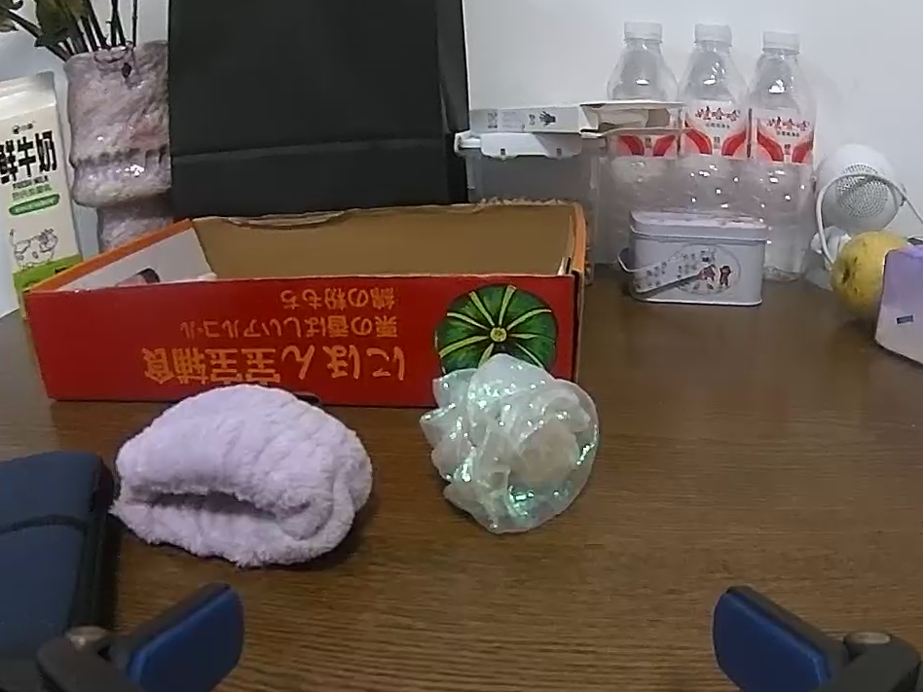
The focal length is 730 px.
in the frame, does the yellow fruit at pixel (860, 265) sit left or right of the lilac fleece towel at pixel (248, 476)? right
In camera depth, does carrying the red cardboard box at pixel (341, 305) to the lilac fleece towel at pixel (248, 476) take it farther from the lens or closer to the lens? closer
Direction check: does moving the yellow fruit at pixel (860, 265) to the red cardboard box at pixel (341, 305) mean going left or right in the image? left
